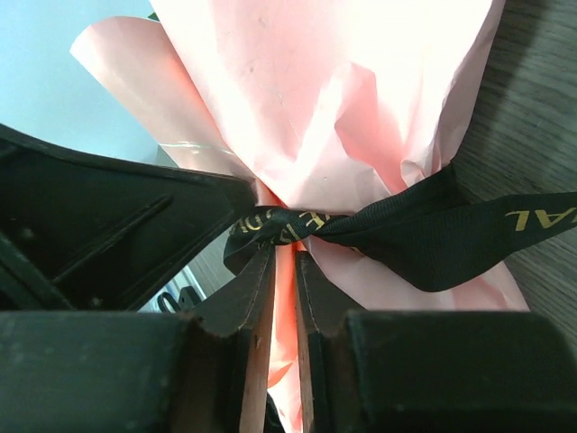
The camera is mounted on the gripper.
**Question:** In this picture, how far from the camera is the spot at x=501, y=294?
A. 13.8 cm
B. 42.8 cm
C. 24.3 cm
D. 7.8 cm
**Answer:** A

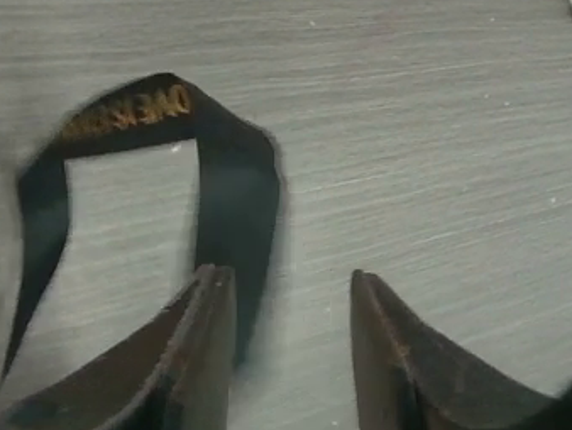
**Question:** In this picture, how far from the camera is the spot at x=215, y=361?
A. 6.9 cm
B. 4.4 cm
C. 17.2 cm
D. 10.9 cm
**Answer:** D

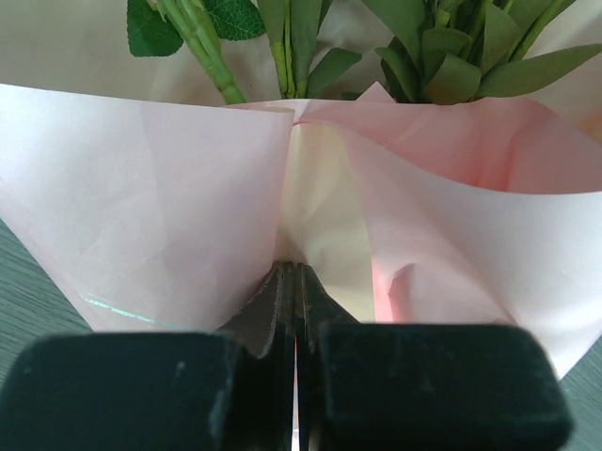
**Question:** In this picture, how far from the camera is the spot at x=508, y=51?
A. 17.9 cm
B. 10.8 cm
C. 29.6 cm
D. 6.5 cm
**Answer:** B

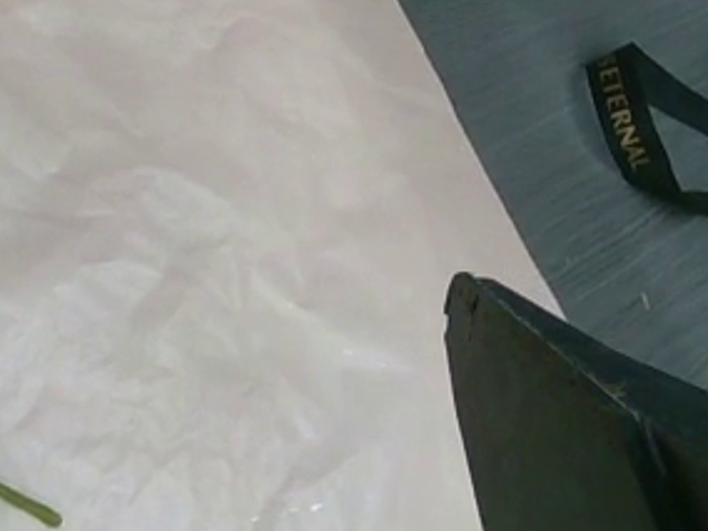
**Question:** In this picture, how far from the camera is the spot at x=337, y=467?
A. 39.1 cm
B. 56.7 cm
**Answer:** A

